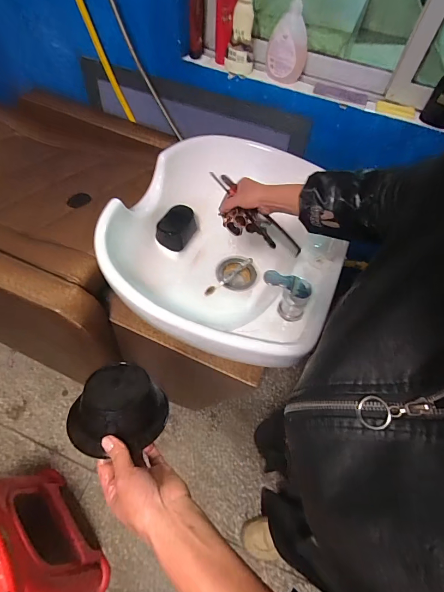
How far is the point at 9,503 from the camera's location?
83.5 centimetres

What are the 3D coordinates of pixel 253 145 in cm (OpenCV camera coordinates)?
(9.0, -42.4, 92.4)

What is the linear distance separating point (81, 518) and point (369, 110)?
1.413 meters

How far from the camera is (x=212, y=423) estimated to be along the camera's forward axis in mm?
1268

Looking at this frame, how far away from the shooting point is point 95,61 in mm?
981

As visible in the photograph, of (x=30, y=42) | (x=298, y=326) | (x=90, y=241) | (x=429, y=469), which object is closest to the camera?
(x=429, y=469)

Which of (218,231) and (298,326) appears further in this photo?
(218,231)

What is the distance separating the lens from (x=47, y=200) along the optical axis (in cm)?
91.5

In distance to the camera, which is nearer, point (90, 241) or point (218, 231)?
point (90, 241)

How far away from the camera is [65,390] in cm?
129.6

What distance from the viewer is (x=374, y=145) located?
89.0 cm

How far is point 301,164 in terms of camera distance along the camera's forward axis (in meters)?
0.936

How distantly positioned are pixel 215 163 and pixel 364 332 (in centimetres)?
77.7

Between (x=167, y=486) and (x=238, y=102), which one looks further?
(x=238, y=102)

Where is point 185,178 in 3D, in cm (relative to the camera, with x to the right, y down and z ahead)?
(-9.9, -32.2, 90.1)

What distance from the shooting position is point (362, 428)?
9.88 inches

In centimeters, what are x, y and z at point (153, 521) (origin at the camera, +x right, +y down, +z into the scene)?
(-6.2, 20.3, 33.6)

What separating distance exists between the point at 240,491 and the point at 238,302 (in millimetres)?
680

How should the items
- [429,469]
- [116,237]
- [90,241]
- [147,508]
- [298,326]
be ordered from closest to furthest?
[429,469] < [147,508] < [298,326] < [116,237] < [90,241]

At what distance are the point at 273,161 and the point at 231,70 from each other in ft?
0.880

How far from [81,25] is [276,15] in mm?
614

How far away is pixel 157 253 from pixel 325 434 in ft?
2.235

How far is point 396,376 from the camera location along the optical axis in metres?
0.247
